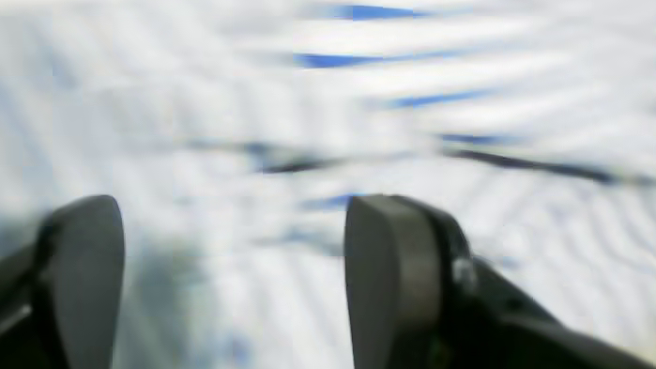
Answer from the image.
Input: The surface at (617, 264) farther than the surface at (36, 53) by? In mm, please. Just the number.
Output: 75
